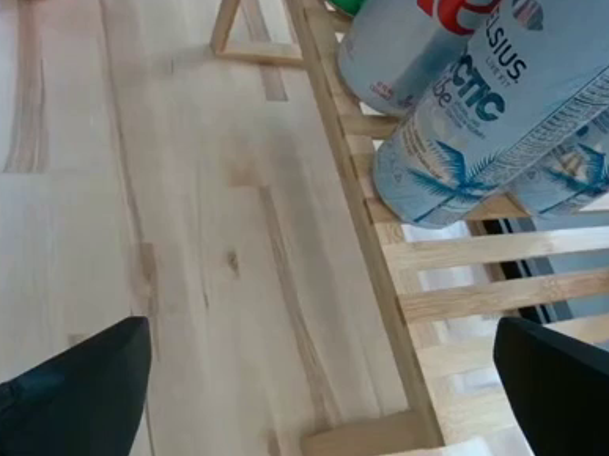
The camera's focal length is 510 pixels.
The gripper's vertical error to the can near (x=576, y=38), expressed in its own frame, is 6.4 cm up.
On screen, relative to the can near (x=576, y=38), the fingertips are lower.
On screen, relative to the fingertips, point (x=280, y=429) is lower.
